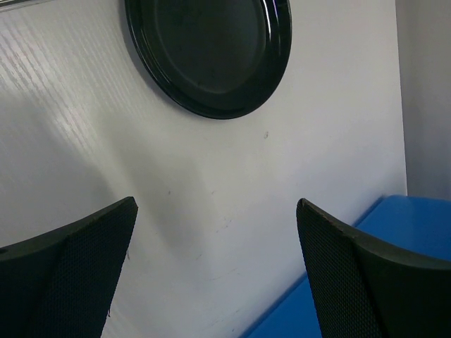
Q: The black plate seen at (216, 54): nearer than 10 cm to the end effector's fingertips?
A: no
